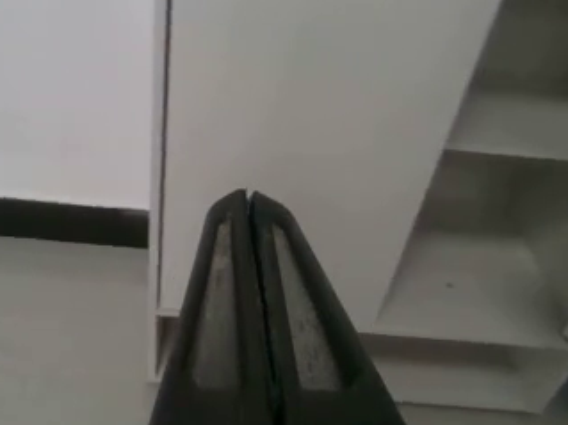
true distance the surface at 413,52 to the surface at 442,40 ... 0.8 inches.
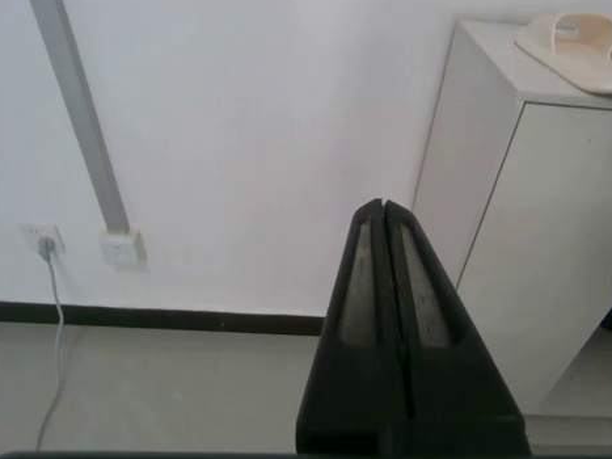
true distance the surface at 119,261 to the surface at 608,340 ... 37.2 inches.
